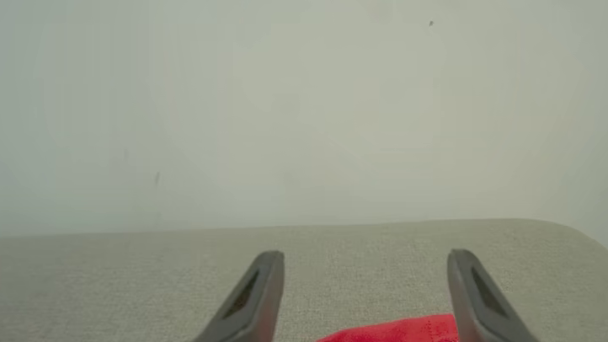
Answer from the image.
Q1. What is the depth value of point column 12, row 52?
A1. Approximately 55.9 cm

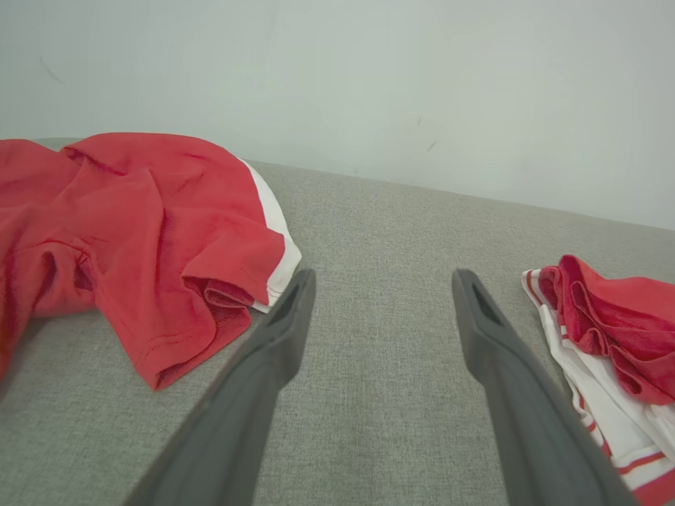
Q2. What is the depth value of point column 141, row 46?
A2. Approximately 48.3 cm

